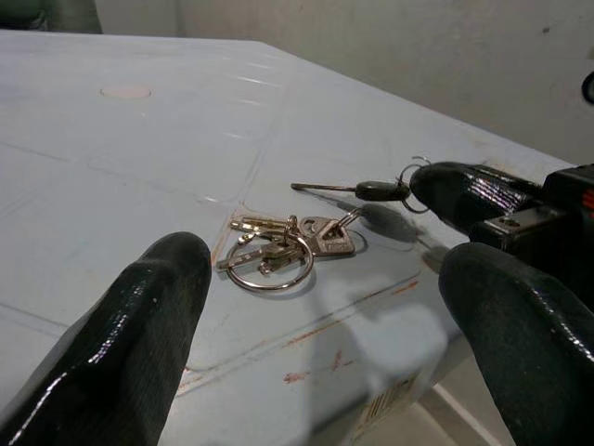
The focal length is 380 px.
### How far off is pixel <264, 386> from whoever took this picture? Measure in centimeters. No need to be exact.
13 centimeters

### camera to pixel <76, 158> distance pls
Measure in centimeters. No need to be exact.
24 centimeters

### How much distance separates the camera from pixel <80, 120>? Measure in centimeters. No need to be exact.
30 centimeters

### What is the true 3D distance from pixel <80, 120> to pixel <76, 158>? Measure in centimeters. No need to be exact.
8 centimeters

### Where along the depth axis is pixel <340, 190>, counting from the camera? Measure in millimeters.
246 millimeters

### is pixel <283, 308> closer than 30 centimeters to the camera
Yes

